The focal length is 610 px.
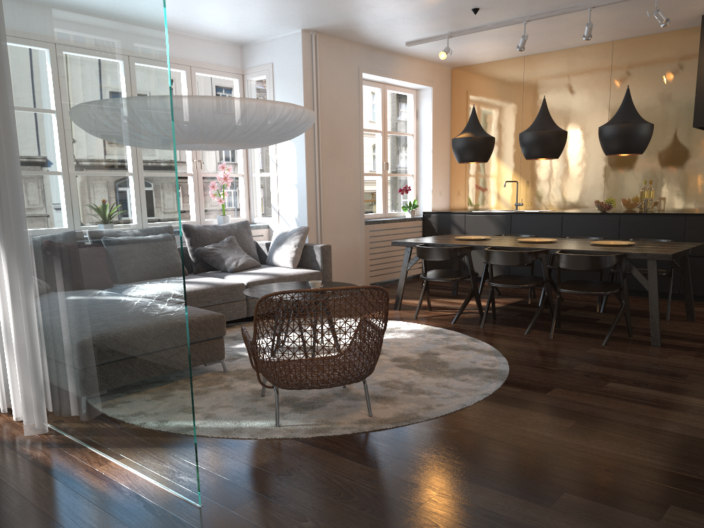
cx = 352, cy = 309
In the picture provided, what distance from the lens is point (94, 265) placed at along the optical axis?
2.53m

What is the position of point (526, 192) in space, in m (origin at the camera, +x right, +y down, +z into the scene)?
(2.25, -1.51, 7.85)

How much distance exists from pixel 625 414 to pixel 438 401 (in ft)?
3.14

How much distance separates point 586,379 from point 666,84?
453 cm

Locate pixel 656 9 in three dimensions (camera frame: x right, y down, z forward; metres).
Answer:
(2.62, -2.57, 5.21)

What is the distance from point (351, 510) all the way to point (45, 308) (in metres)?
1.79

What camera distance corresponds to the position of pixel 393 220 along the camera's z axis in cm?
767

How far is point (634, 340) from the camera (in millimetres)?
4642

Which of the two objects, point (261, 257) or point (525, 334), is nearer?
point (525, 334)

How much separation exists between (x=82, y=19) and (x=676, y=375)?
3.69 m

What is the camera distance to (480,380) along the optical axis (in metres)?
3.71

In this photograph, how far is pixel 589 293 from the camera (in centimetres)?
452

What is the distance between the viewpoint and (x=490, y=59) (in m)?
7.75

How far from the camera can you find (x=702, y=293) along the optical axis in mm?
6068

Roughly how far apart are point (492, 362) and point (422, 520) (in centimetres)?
208

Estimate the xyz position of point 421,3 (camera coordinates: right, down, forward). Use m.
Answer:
(0.62, -2.72, 5.41)

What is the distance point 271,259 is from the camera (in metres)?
6.08

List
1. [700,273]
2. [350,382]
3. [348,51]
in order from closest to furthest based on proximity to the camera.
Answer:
[350,382], [700,273], [348,51]

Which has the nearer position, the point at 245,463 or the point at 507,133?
the point at 245,463

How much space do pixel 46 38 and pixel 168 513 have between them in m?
1.97

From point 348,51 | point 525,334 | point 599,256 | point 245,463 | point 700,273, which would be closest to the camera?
point 245,463

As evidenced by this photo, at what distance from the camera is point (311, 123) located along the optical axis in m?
3.77

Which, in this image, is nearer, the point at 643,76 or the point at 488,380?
the point at 488,380
